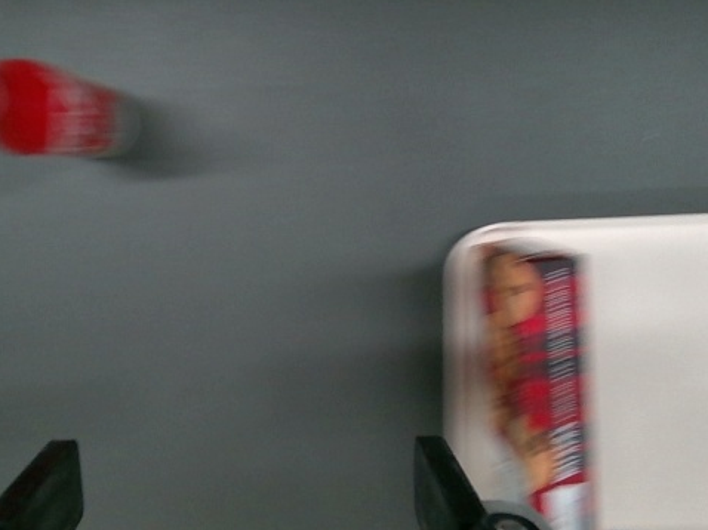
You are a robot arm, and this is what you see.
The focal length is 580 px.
> Advance the TCP 10 centimetres along its approach direction: would it remain short of the tray at (674, 367)?
A) No B) Yes
B
> left or right for the tray at (674, 367)
A) left B) right
B
